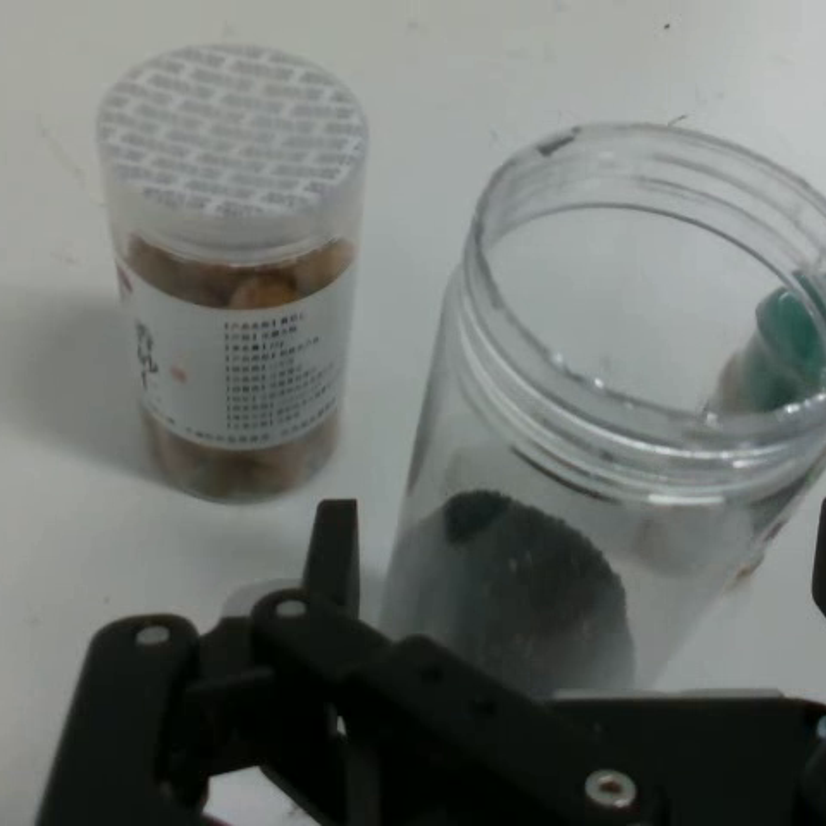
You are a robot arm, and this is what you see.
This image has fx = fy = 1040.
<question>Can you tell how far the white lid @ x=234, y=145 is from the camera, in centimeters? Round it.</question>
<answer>roughly 25 centimeters</answer>
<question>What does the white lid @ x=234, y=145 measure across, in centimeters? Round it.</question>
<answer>roughly 6 centimeters</answer>
